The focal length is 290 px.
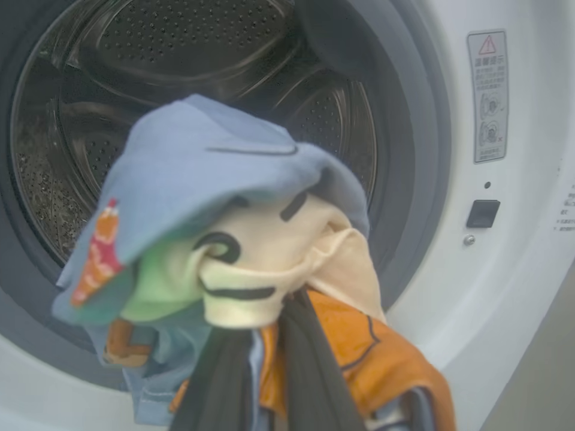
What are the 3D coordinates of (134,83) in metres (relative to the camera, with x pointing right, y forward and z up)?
(-0.230, 0.437, 0.199)

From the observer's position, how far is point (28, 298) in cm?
19.0

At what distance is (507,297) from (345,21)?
0.784 feet

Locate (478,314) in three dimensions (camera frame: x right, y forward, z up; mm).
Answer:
(161, 245, -84)

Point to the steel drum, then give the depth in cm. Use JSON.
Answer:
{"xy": [179, 59], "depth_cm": 43.8}

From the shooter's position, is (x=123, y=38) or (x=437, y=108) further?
(x=123, y=38)

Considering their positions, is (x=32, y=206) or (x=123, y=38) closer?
(x=32, y=206)

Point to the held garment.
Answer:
[215, 198]

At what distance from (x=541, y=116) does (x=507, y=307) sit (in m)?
0.151

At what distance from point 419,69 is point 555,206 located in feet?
0.472

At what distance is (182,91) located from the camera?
452 mm

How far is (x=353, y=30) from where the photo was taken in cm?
17.0

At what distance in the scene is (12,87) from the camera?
189mm

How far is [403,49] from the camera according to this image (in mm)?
167

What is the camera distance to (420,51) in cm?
17.0

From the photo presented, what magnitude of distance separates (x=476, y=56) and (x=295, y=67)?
343 mm

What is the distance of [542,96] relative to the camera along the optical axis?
0.620ft

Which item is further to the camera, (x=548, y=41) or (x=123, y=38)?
(x=123, y=38)

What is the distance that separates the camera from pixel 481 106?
0.192 meters
